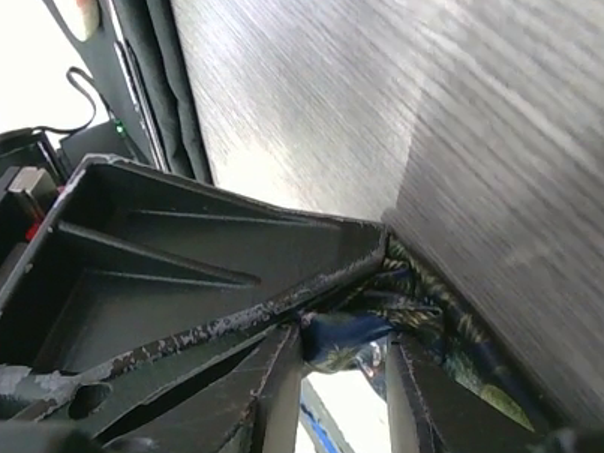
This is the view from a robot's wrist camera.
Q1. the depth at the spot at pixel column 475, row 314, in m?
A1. 0.132

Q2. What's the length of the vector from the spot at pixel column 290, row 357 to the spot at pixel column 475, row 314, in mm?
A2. 44

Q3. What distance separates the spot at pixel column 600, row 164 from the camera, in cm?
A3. 8.3

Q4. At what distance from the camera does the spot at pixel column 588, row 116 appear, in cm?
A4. 8.1

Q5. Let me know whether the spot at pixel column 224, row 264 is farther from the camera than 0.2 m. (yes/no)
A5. No.

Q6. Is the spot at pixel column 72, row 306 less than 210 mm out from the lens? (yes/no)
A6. Yes.

